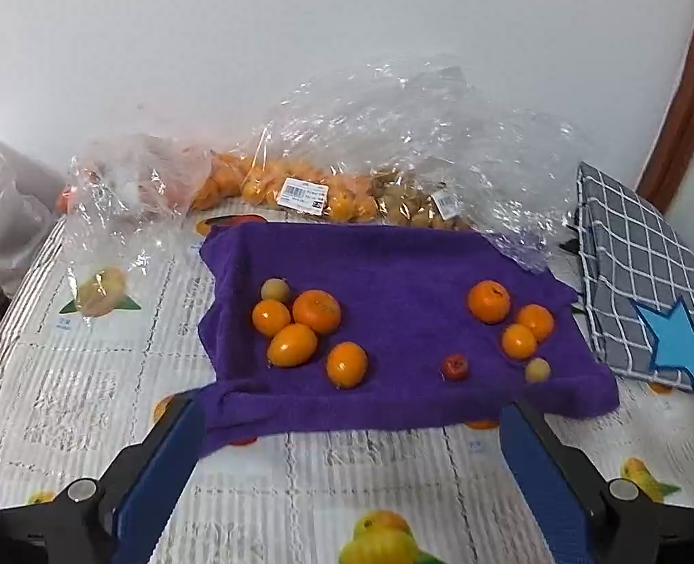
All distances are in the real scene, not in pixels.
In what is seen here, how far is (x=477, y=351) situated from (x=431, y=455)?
116 millimetres

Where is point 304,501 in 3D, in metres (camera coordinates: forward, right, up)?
(0.260, -0.030, -0.151)

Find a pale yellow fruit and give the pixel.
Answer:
[538, 370]

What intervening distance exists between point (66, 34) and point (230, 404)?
1.765 feet

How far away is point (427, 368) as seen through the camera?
1.162 ft

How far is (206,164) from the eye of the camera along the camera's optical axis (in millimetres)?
472

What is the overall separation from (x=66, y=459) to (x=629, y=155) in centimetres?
90.4

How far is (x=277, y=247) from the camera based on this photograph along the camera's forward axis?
16.57 inches

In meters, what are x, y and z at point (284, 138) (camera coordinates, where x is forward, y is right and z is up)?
(0.499, -0.078, 0.180)

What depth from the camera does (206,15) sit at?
0.43 metres

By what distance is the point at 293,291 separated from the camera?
1.315 ft

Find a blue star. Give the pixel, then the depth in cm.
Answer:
[681,343], 38.9 cm

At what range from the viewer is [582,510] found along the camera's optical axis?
64 millimetres

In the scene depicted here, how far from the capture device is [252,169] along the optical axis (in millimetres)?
500

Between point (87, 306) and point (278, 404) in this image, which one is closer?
point (278, 404)

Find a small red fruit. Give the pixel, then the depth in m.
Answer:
(455, 367), 0.342 m

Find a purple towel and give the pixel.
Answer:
[400, 377]

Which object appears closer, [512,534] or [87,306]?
[512,534]

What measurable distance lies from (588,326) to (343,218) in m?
0.32

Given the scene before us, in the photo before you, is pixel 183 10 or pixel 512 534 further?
pixel 183 10

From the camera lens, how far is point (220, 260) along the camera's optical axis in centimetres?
40.2
